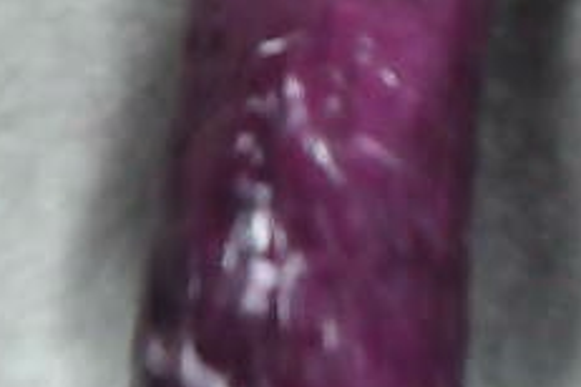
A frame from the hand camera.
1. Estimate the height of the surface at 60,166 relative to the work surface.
Its height is 0.000 m.
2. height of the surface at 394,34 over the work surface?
It's 0.032 m up.
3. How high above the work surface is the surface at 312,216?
It's 0.037 m up.
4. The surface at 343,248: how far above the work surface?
Its height is 0.037 m.
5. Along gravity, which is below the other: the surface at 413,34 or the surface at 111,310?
It's the surface at 111,310.
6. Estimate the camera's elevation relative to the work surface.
It's 0.149 m up.
